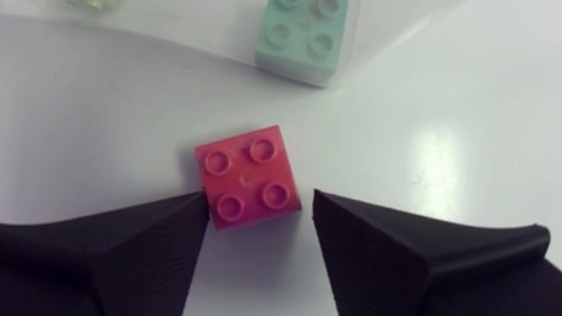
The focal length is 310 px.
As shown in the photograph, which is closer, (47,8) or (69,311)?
(69,311)

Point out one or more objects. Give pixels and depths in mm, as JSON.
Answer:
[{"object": "small red four-stud duplo brick", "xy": [248, 173], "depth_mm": 119}]

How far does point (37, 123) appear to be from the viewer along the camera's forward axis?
0.123 meters

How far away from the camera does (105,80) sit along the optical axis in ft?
0.414

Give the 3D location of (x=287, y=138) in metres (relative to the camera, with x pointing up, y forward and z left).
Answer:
(0.008, 0.128, -0.003)

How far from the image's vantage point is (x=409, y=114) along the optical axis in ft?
0.429

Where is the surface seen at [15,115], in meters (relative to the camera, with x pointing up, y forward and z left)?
(0.017, 0.123, 0.144)

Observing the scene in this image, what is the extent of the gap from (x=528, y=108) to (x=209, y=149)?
17.1 cm

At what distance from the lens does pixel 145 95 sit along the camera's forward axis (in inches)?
4.99

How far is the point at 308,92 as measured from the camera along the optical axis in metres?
0.130

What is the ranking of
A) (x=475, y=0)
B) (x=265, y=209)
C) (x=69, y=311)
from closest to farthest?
(x=69, y=311)
(x=265, y=209)
(x=475, y=0)

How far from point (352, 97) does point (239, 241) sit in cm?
7.7

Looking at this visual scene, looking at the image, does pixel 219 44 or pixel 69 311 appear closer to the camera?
pixel 69 311

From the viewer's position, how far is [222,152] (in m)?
0.118

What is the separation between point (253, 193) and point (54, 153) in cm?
10.1

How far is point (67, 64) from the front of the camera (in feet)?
0.413

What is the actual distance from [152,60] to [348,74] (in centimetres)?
8.9

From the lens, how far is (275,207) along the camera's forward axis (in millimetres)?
113
